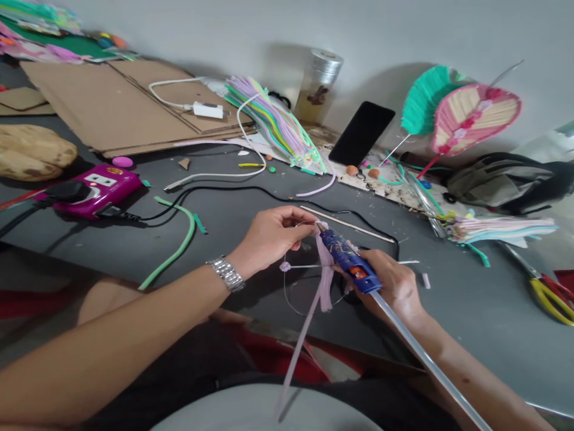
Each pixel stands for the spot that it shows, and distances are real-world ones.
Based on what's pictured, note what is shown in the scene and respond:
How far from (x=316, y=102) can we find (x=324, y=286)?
530 millimetres

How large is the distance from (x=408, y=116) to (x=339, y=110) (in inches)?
6.88

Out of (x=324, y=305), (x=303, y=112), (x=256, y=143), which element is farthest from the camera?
(x=303, y=112)

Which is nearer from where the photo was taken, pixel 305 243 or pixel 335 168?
pixel 305 243

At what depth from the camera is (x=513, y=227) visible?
40.1 cm

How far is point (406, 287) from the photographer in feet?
0.694

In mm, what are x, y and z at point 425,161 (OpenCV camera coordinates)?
(364, -189, 492)

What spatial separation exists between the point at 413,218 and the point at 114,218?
53.1cm

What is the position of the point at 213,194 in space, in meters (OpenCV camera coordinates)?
(-0.125, -0.048, 0.340)

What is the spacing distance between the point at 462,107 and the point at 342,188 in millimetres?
311

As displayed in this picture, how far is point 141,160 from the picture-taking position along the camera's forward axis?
351 mm

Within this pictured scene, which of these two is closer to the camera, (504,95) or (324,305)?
(324,305)

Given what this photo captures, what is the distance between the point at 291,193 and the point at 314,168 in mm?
106

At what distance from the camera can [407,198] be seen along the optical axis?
0.431 meters

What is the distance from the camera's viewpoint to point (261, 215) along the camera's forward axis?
0.254 meters

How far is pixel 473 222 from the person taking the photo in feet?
1.242

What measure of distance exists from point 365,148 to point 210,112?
34.4cm

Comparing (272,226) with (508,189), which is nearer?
(272,226)

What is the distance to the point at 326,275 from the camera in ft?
0.898

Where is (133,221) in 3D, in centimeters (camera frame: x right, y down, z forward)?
(-21.3, 1.1, 28.2)

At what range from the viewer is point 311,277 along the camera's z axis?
0.288 metres

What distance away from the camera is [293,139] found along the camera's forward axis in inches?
15.11

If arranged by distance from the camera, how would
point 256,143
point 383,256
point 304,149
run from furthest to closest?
point 256,143 → point 304,149 → point 383,256
